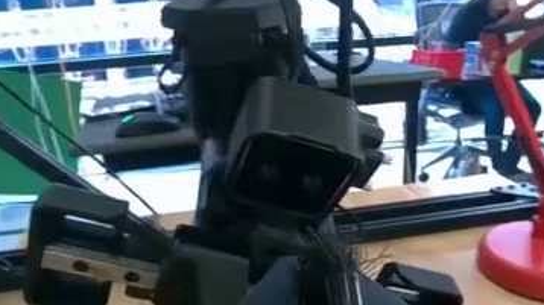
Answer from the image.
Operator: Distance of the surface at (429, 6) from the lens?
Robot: 292.4 centimetres
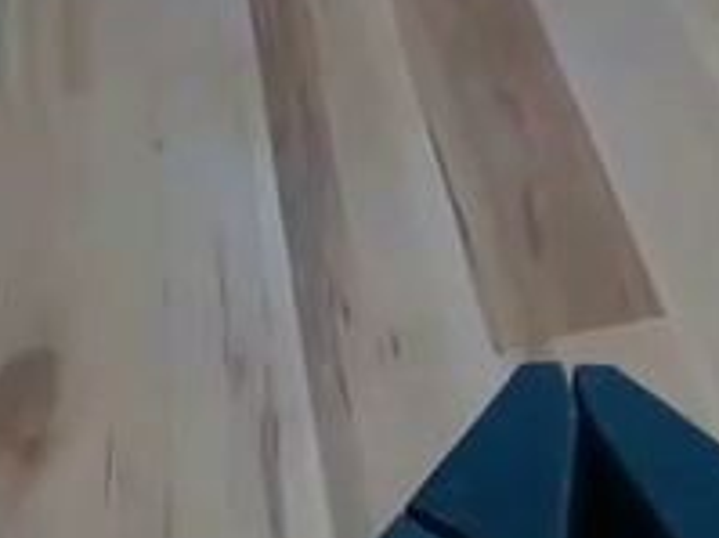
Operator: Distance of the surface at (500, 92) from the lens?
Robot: 33.9 centimetres
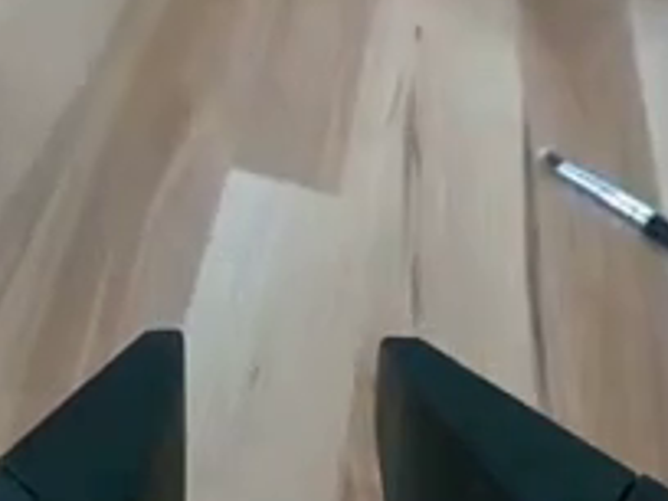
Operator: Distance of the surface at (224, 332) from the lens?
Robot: 26.7 centimetres
